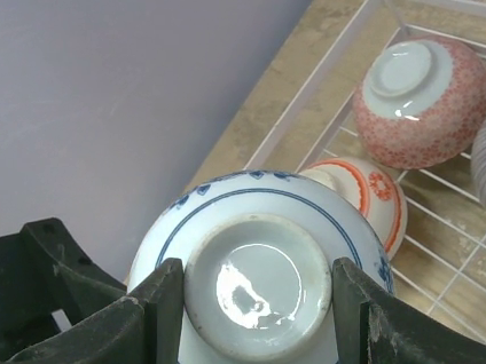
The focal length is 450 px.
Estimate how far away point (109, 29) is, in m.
0.494
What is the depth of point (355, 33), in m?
0.385
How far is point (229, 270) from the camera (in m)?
0.152
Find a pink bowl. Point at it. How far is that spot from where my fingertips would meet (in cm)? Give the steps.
Where the fingertips would meet: pixel (259, 267), depth ≈ 15.0 cm
Pink bowl: pixel (424, 97), depth ≈ 32.9 cm
Forward = object depth - fingertip depth = 32.9 - 15.0 = 17.9 cm
Right of the fingertips ≈ 12.0 cm
Down from the fingertips ≈ -10.5 cm
Total distance = √(forward² + right² + down²) = √(17.9² + 12.0² + (-10.5)²) = 24.0 cm
